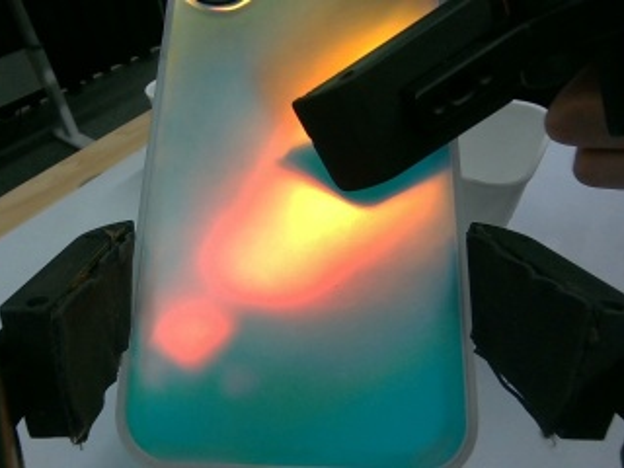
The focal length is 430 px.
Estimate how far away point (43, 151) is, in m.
1.782
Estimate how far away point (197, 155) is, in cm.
9.2
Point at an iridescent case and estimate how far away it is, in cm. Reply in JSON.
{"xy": [295, 367], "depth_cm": 8.5}
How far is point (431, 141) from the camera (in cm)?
8.9
